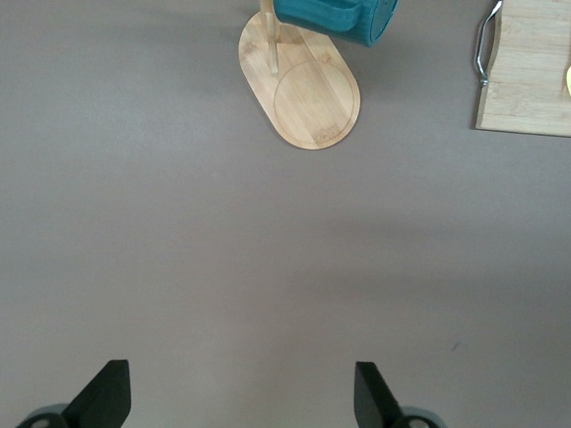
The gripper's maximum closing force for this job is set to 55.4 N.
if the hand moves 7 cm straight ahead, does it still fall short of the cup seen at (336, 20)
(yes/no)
Yes
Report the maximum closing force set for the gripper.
55.4 N
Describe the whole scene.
A plain grey surface is seen from above, mostly empty in the middle. Near the top is a teal mug on a wooden stand with a rounded base, and a wooden board with a metal handle is in the top right corner. Two black gripper fingers reach in from the bottom edge.
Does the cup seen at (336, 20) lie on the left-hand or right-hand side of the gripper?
right
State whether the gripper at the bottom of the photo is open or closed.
The gripper is open, with its two fingers spread apart.
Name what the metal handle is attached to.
The wooden board at the top right.
